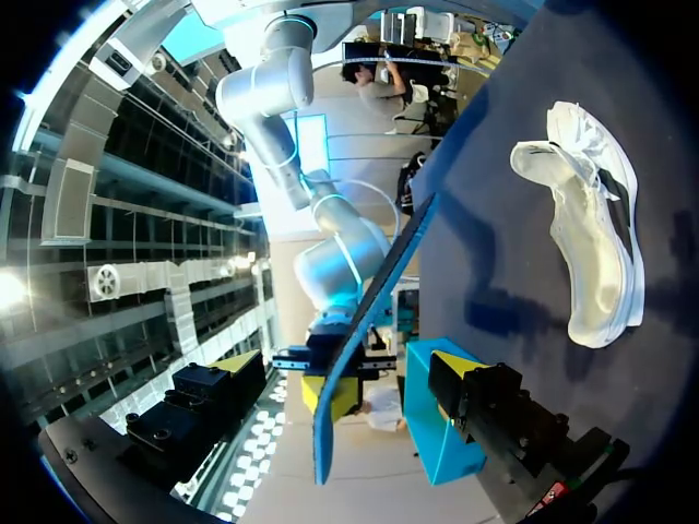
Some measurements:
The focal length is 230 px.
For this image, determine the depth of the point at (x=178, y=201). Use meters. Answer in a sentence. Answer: I'd estimate 4.09 m.
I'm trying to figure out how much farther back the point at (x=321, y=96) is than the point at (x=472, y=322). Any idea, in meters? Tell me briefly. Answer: Around 1.48 m deeper.
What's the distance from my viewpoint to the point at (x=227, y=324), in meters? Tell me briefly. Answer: 5.40 m or so.
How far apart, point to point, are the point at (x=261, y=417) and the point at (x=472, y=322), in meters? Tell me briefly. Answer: 6.45 m or so.
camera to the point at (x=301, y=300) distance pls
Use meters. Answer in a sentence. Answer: The depth is 2.53 m.
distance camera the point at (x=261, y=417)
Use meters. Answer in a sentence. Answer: I'd say 4.95 m.
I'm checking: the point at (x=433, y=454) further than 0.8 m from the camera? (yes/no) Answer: No
